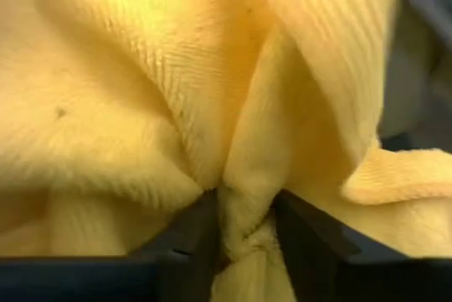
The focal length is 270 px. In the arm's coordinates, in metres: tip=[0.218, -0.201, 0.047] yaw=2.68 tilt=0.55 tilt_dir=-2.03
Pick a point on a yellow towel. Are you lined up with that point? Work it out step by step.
Yellow towel: at (204, 100)
Going straight down, the gripper lands at: (249, 198)
Error right in the image ≈ -0.017 m
Error up in the image ≈ 0.035 m
Image right, in the arm's axes = (cos(yaw), sin(yaw)) = (cos(2.68), sin(2.68)) = (-0.895, 0.445)
Image up, in the arm's axes = (-sin(yaw), cos(yaw)) = (-0.445, -0.895)
Move = error right · image right + error up · image up = -0.017 · (-0.895, 0.445) + 0.035 · (-0.445, -0.895) = (0.000, -0.039) m
New position = tip + move = (0.218, -0.201) + (0.000, -0.039) = (0.218, -0.240) m
Distance to move = √(0.000² + (-0.039)²) = 0.039 m
Lined up (within 0.02 m)? 0.039 ≥ 0.02, so no
